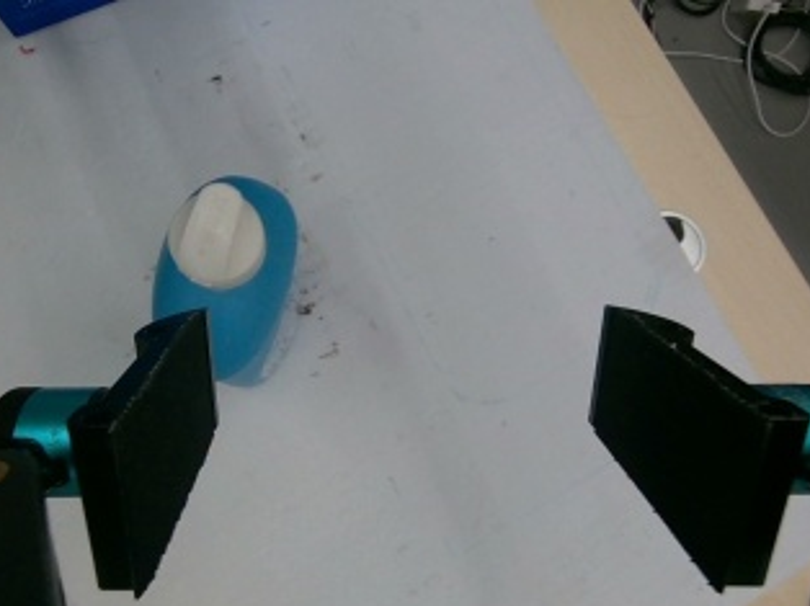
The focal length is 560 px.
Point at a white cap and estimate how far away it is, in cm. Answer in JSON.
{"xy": [217, 233], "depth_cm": 18.6}
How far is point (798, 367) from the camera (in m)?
0.422
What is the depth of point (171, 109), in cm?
39.7
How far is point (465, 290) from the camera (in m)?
0.392
